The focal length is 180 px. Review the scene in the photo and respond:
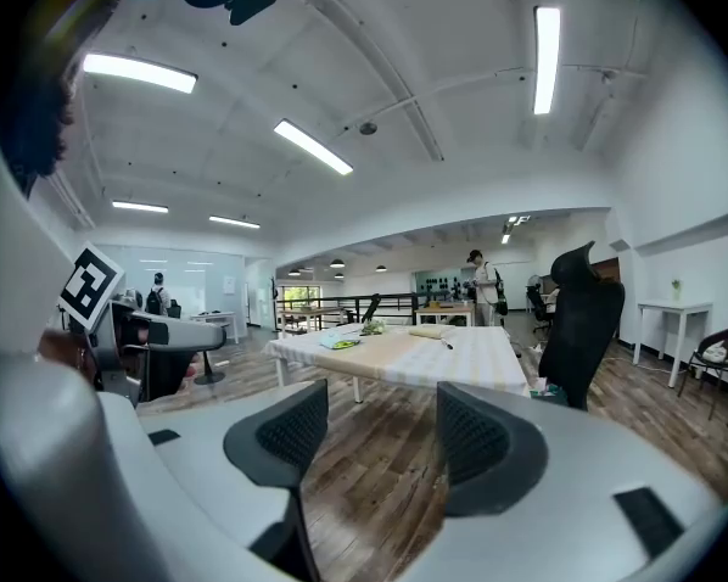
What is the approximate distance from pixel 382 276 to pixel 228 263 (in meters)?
4.852

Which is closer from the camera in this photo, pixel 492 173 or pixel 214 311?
pixel 492 173

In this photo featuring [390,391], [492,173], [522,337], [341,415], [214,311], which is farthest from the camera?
[214,311]

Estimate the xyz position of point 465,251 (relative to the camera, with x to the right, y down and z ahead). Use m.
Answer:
(3.085, -1.221, 5.064)

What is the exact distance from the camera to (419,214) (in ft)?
10.803

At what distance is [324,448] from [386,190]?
14.093 feet

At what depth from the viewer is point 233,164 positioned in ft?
10.238

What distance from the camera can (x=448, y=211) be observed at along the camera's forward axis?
9.709 ft

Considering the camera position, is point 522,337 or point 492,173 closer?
point 492,173

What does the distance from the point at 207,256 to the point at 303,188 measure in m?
3.316

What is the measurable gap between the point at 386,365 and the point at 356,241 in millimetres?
3844

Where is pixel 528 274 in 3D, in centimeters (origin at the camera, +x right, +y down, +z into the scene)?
(512.6, -53.3, 448.5)

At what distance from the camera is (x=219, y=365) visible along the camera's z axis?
8.583ft

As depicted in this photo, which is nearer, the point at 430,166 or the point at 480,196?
the point at 480,196

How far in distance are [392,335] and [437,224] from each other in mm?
2744

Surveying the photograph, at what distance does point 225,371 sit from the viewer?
7.836ft

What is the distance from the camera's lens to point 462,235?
515.0cm

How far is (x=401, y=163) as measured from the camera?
3458 millimetres

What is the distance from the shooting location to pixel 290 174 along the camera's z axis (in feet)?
12.501

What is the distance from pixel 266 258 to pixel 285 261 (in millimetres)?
736

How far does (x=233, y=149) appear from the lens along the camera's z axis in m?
2.695

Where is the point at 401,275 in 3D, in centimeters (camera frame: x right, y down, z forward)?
(114.4, -47.1, 557.5)

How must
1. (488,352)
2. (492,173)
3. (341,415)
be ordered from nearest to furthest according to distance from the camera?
(488,352), (341,415), (492,173)
